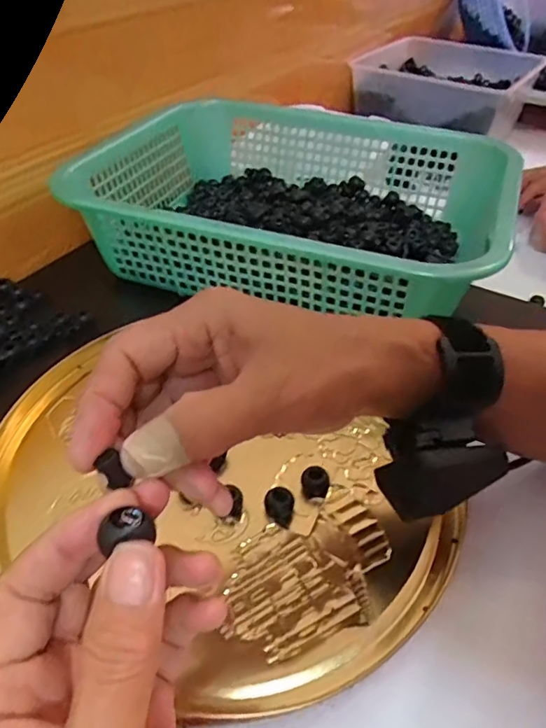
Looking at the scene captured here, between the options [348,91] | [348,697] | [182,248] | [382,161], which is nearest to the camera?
[348,697]

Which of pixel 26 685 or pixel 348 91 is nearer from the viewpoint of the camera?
pixel 26 685

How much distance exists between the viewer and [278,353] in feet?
0.651

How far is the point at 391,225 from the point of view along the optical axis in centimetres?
56.5

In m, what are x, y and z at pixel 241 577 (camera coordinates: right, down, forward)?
(-0.018, 0.118, 0.287)

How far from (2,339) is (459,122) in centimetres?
96.4

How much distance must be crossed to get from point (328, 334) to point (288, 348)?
0.020 metres

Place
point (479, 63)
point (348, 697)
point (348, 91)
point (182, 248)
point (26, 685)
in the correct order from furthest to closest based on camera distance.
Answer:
1. point (479, 63)
2. point (348, 91)
3. point (182, 248)
4. point (348, 697)
5. point (26, 685)

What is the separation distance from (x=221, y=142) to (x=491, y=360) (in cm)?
52.1

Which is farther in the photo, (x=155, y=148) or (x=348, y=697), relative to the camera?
(x=155, y=148)

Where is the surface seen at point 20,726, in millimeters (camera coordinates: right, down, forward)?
(-69, 99, 142)

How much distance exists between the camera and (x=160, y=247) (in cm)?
45.1

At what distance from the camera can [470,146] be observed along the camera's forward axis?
0.556 meters

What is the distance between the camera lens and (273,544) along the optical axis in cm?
29.8

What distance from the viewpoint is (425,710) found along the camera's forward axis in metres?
0.248

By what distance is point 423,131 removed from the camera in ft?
1.900

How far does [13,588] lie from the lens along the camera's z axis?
159mm

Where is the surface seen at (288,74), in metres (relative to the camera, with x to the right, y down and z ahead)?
(0.034, -0.624, 1.121)

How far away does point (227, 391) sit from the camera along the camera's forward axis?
7.35 inches

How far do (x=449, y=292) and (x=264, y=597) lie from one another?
0.761 ft

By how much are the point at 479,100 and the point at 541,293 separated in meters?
0.436

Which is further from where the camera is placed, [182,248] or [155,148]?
[155,148]

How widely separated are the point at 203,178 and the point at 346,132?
0.188m
